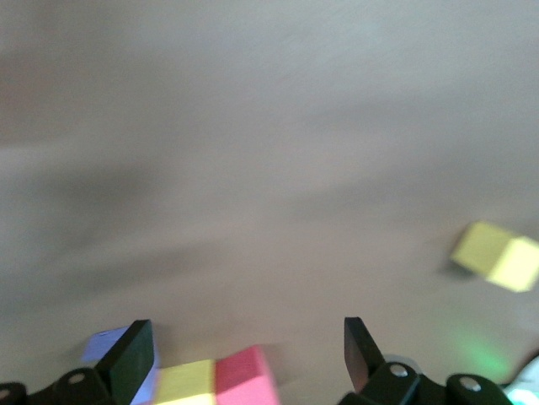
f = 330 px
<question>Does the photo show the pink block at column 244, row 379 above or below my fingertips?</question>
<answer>below</answer>
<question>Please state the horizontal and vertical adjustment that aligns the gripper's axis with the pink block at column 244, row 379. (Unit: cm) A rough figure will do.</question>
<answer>2 centimetres left, then 16 centimetres down</answer>
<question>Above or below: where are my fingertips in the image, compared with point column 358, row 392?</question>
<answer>above</answer>
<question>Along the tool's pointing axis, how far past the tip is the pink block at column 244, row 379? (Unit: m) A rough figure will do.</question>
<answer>approx. 0.19 metres</answer>
